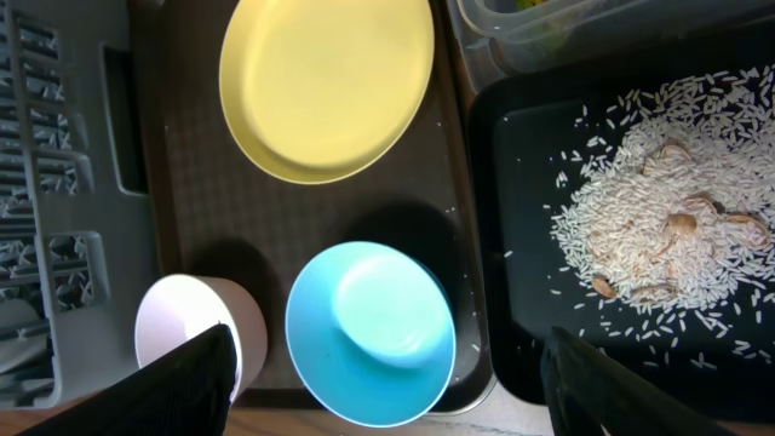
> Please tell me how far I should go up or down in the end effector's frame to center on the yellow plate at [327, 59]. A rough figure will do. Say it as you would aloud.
up fifty-five millimetres
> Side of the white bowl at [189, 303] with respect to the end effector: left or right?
left
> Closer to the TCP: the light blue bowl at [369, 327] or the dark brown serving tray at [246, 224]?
the light blue bowl
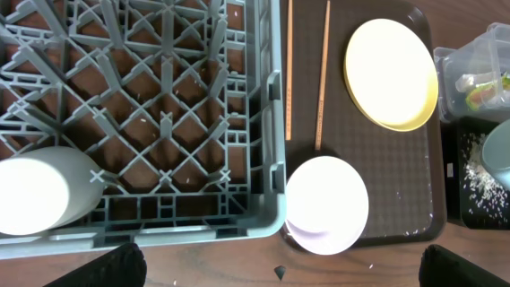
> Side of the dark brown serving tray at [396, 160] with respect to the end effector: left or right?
right
